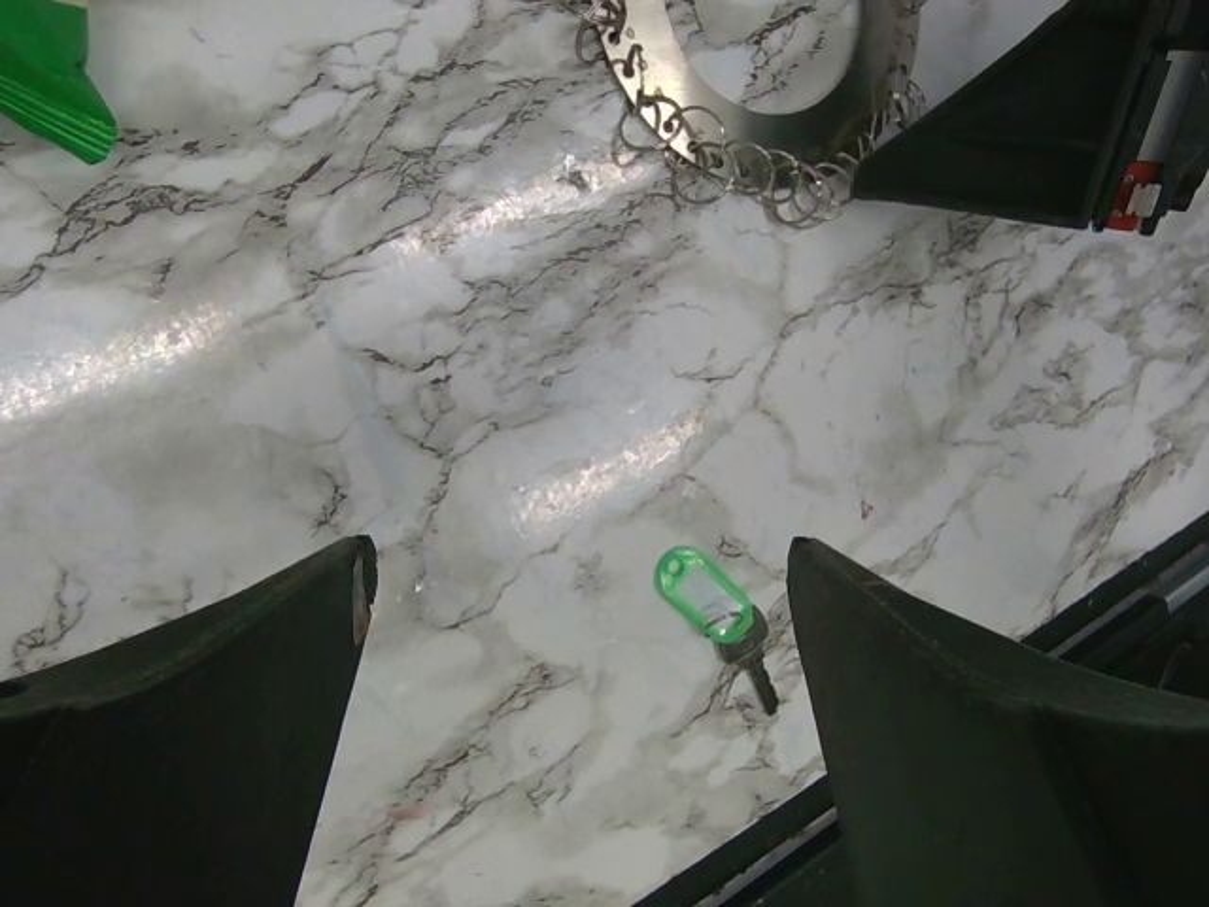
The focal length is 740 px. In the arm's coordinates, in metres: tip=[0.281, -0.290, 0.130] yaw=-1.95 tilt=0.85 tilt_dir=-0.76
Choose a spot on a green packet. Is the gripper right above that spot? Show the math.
Green packet: at (48, 93)
Spot straight below the gripper: (460, 486)
Gap right in the image ≈ -0.105 m
Gap up in the image ≈ 0.108 m
Image right, in the arm's axes = (cos(yaw), sin(yaw)) = (cos(-1.95), sin(-1.95)) = (-0.370, -0.929)
Image up, in the arm's axes = (-sin(yaw), cos(yaw)) = (0.929, -0.370)
Move = gap right × image right + gap up × image up = -0.105 × (-0.370, -0.929) + 0.108 × (0.929, -0.370) = (0.139, 0.058) m
New position = tip + move = (0.281, -0.290) + (0.139, 0.058) = (0.420, -0.232) m
Distance to move = √(0.139² + 0.058²) = 0.151 m
Lined up (within 0.02 m)? 0.151 ≥ 0.02, so no
